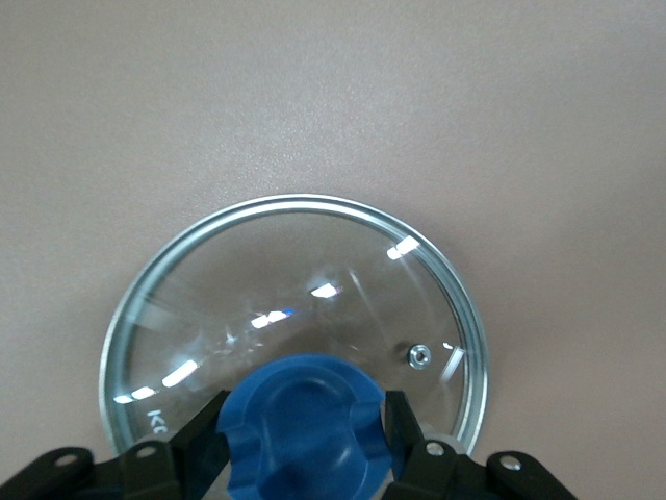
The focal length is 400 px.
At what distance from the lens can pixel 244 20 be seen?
0.173m

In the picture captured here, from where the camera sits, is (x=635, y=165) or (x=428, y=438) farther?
(x=635, y=165)

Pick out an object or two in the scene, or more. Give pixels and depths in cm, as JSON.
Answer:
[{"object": "lid", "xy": [298, 313], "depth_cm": 17.8}]

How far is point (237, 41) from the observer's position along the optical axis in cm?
17.3

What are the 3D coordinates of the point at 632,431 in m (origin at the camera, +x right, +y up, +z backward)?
(0.158, -0.095, -0.214)

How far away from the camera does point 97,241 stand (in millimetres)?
177

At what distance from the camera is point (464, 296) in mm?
187

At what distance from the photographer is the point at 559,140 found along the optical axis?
0.192m

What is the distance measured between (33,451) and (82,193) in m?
0.122

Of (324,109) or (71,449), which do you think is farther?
(324,109)

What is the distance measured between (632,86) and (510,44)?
0.213ft

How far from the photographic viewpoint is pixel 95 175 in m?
0.174

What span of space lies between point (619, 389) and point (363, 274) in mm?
153

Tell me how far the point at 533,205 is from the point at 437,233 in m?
0.050

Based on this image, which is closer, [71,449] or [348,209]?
[71,449]

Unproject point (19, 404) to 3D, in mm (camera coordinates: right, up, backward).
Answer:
(-144, -68, -182)

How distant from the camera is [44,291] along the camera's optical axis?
177 millimetres

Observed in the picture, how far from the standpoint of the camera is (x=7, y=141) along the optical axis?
0.554ft
